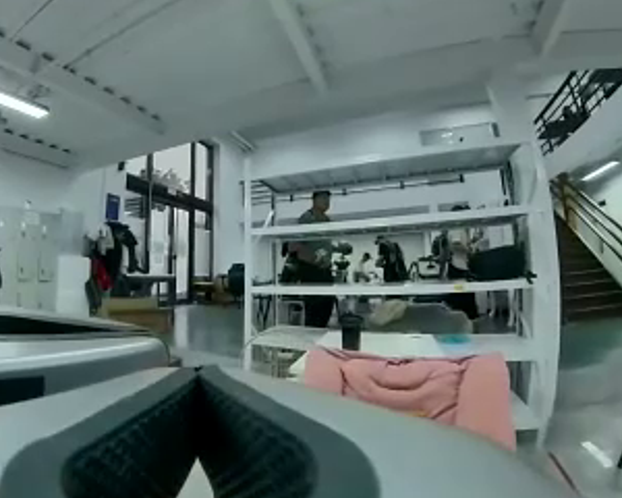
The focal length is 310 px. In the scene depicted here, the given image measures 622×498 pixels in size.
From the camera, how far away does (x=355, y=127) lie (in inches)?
243.36

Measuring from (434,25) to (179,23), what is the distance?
6.542 ft

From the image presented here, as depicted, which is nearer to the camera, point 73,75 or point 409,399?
point 409,399

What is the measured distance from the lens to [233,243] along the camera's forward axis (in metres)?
6.897

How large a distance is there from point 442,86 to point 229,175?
5206mm

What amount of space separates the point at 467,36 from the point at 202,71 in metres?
2.342

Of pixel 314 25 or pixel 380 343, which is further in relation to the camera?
pixel 314 25

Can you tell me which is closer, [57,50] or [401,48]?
[57,50]

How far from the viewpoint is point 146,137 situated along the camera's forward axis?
11.083 feet

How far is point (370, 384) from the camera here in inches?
41.34

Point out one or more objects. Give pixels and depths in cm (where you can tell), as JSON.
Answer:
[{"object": "person", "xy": [316, 208]}, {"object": "armchair", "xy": [421, 382], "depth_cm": 101.3}]

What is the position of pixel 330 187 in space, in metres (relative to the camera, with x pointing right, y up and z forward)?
(0.190, 0.551, 2.914)

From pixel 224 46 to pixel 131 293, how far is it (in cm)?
374.9

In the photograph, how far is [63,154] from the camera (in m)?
3.558

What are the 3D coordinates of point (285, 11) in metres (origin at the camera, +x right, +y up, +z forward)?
(-0.072, 1.490, 1.699)

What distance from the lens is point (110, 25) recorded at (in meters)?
1.619

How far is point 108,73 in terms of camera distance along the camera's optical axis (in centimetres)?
215.5

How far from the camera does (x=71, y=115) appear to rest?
2.677 meters
